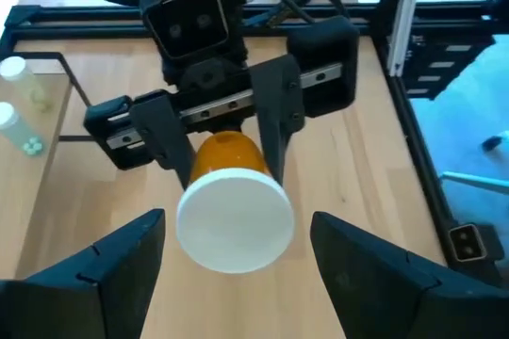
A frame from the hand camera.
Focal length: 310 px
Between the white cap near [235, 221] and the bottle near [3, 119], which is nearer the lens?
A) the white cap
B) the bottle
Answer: A) the white cap
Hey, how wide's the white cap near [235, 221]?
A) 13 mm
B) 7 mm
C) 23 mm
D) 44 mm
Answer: D) 44 mm
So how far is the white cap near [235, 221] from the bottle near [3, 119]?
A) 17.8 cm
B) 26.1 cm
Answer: B) 26.1 cm
